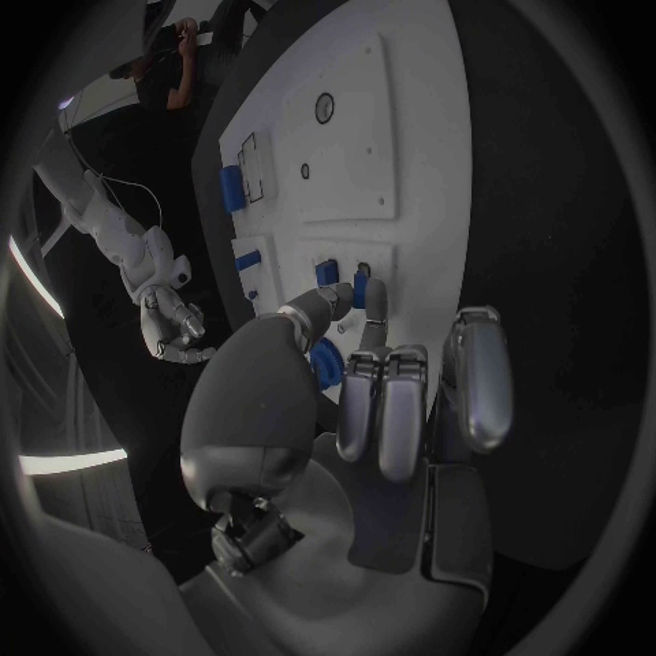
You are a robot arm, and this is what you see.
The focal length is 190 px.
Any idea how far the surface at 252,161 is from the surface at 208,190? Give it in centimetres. 33.0 centimetres
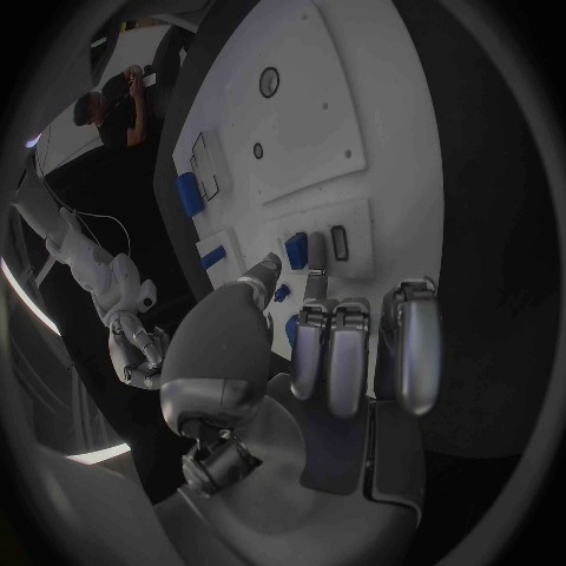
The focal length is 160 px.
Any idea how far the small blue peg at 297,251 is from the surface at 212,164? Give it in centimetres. 13.8 centimetres
